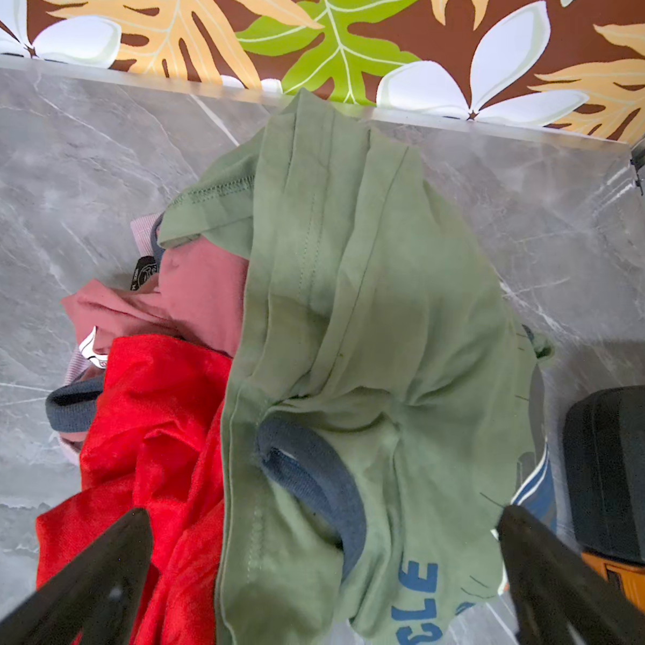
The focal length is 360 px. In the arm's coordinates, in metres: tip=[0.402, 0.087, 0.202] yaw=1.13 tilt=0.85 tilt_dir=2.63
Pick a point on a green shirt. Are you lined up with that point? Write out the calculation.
Green shirt: at (366, 251)
Going straight down, the gripper lands at: (305, 501)
Gap right in the picture ≈ 0.027 m
Gap up in the picture ≈ 0.106 m
Picture right, in the arm's axes = (cos(yaw), sin(yaw)) = (cos(1.13), sin(1.13)) = (0.427, 0.904)
Picture up, in the arm's axes = (-sin(yaw), cos(yaw)) = (-0.904, 0.427)
Move = gap right * picture right + gap up * picture up = 0.027 * (0.427, 0.904) + 0.106 * (-0.904, 0.427) = (-0.084, 0.070) m
New position = tip + move = (0.402, 0.087) + (-0.084, 0.070) = (0.318, 0.157) m
Distance to move = sqrt((-0.084)^2 + 0.070^2) = 0.109 m
Lined up (within 0.02 m)? 0.109 >= 0.02, so no
